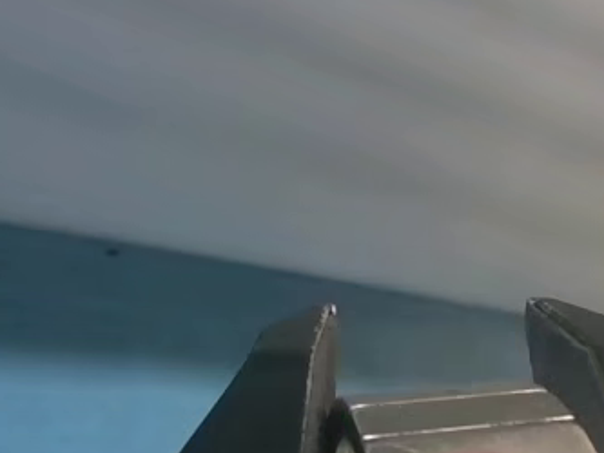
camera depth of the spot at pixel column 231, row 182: 0.57 meters
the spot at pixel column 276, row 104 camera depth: 0.55 meters
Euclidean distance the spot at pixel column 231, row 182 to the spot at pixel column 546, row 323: 0.49 meters
